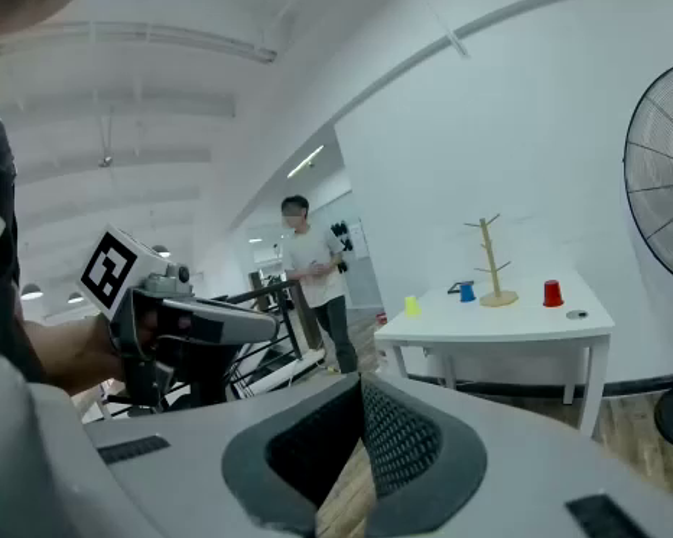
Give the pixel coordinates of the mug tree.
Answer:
(488, 263)

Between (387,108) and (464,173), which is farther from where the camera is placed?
(387,108)

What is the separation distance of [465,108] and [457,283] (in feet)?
3.233

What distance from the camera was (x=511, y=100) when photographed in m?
0.704

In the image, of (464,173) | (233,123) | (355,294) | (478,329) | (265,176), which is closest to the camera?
(478,329)

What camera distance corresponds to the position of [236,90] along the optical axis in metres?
2.475

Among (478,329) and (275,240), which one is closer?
(478,329)

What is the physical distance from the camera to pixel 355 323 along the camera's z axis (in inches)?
143.47

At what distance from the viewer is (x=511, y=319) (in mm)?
568

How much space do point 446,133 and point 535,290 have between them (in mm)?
930

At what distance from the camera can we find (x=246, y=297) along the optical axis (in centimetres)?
215.1

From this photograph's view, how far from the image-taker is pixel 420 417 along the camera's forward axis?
0.065 meters

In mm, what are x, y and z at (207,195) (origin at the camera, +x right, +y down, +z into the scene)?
(-2763, -1548, 4243)

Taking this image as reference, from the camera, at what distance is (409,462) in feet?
0.206

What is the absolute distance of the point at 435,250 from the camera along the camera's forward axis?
1213mm

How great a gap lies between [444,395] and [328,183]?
14.616ft

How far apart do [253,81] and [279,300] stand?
9.012 ft

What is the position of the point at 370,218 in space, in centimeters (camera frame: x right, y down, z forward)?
(23.7, -36.1, 151.3)
